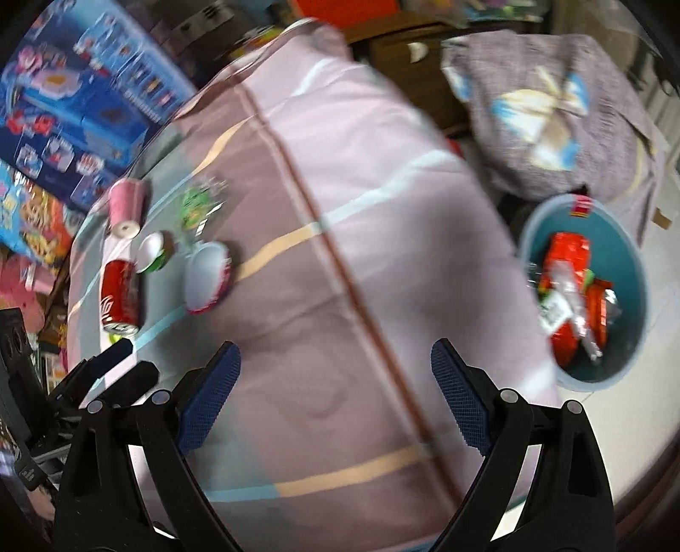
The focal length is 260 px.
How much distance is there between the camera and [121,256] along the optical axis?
1.114 feet

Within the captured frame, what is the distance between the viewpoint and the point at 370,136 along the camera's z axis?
21.7 cm

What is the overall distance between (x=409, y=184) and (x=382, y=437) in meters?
0.200

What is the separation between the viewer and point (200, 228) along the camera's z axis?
0.258 meters

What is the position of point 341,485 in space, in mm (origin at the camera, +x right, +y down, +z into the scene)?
(4, 167, 155)

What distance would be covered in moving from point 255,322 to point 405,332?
5.00 inches

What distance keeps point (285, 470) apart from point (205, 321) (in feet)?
0.535

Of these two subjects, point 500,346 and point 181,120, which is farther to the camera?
point 181,120

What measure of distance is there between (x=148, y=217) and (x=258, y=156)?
0.226 metres

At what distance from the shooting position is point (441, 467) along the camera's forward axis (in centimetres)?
13.8

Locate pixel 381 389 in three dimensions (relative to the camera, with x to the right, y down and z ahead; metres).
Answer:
(0.032, 0.083, 0.172)

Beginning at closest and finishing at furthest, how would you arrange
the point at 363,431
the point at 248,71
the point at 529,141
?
the point at 363,431 → the point at 529,141 → the point at 248,71

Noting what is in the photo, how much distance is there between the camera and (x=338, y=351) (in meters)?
0.189

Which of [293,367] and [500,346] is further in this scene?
[293,367]

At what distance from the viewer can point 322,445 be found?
171 millimetres

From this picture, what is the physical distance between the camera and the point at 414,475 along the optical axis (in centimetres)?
14.3

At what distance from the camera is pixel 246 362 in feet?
0.693
